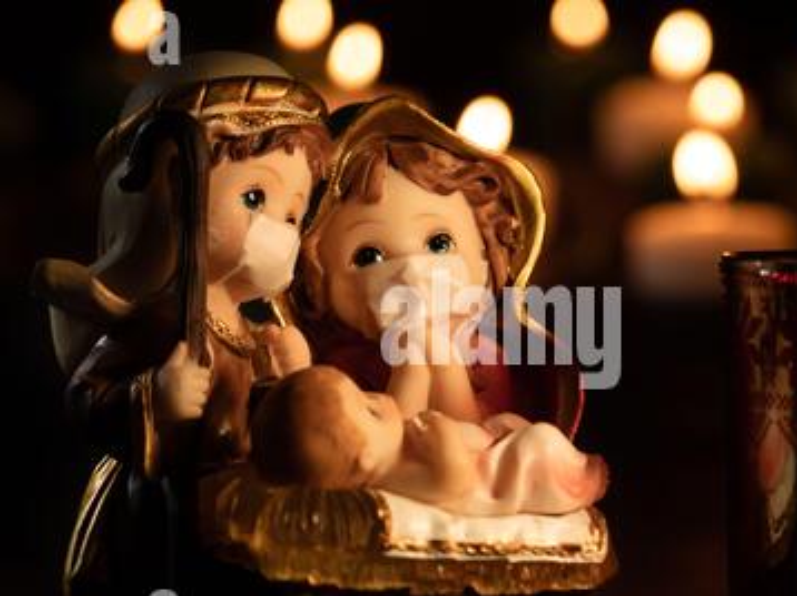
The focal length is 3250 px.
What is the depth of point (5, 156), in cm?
74.0
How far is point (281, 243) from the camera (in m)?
0.560
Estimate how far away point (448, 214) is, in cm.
56.9
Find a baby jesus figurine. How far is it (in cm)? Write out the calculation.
Position in the image: (417, 452)
Opposite edges: (257, 421), (604, 488)
Span in pixels = √((604 − 257)² + (488 − 421)²) = 353 px
True span ≈ 5.9 cm
Distance = focal length × true span ÷ span in pixels = 3250 × 5.9 ÷ 353 = 54.3 cm
